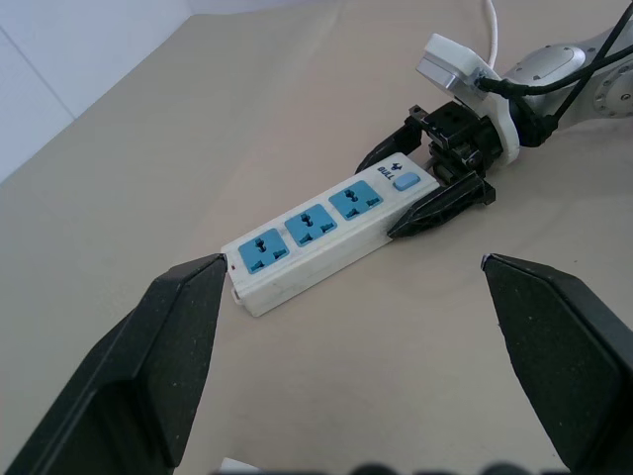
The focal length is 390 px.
Q1. Give the depth of the spot at pixel (587, 460) relative to the camera. Use centimetres.
A1. 6.6 centimeters

Q2. Give the depth of the spot at pixel (587, 175) relative to the camera. Use centimetres.
A2. 29.9 centimeters

Q3. Give the depth of the spot at pixel (544, 192) relative to the camera. Use centimetres.
A3. 29.9 centimeters

